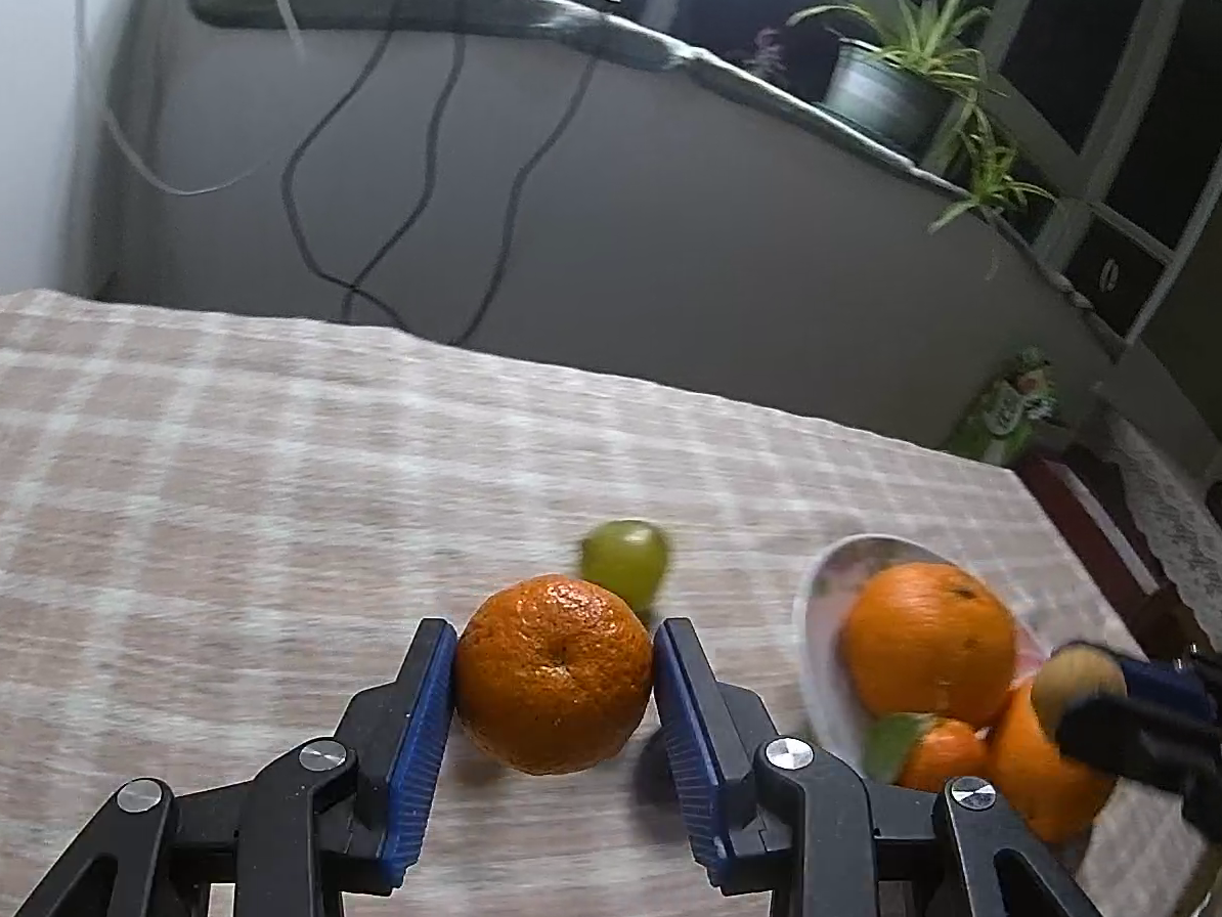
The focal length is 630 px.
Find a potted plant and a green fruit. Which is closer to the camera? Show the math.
Potted plant: pixel (895, 86), depth: about 55.2 cm
Green fruit: pixel (621, 558), depth: about 21.0 cm
Comparison: 21.0 < 55.2
Closer to the camera: green fruit
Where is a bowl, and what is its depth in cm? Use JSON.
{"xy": [837, 576], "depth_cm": 23.5}
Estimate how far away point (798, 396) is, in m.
0.780
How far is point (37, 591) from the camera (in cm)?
14.1
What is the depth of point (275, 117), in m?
0.420
